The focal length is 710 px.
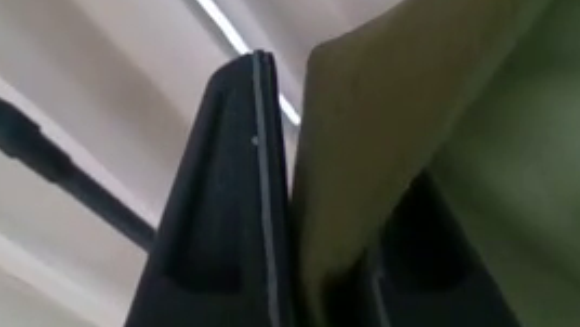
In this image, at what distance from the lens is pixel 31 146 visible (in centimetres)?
49.5

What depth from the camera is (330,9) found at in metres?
0.835

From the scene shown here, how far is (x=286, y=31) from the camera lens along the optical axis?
0.829 metres

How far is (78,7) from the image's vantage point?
727mm

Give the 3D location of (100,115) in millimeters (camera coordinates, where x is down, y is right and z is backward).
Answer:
(-59, -228, -825)

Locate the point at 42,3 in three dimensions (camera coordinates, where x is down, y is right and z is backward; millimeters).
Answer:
(-166, -257, -699)

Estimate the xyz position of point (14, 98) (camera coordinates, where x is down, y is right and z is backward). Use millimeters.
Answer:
(-70, -296, -730)

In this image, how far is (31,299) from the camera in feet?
3.467

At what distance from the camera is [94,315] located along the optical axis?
1.135 metres

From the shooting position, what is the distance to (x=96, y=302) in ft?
3.603

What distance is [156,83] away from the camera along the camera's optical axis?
853 mm

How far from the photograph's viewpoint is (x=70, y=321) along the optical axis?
113.9cm
